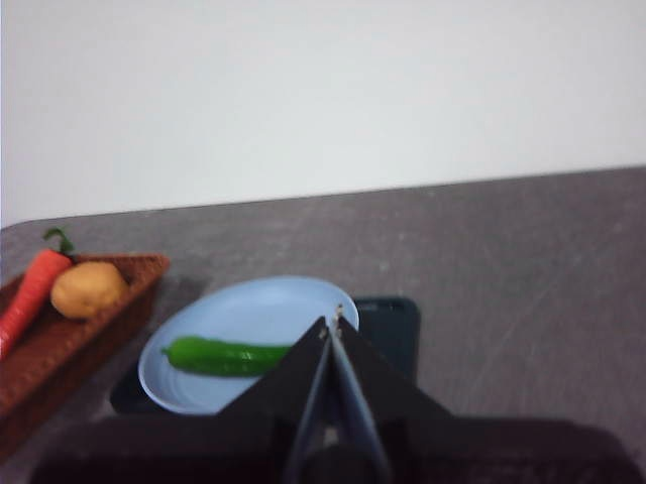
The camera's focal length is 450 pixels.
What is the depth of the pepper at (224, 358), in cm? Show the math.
Actual size: about 2.8 cm
Opposite edges: (222, 375), (226, 342)
Size in the image = sqrt((226 - 222)^2 + (375 - 342)^2) = 33 px
Depth = focal length * actual size / size in the image = 450 * 2.8 / 33 = 38.2 cm
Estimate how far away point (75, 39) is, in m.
0.777
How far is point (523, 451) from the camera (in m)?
0.054
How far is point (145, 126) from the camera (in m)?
0.825
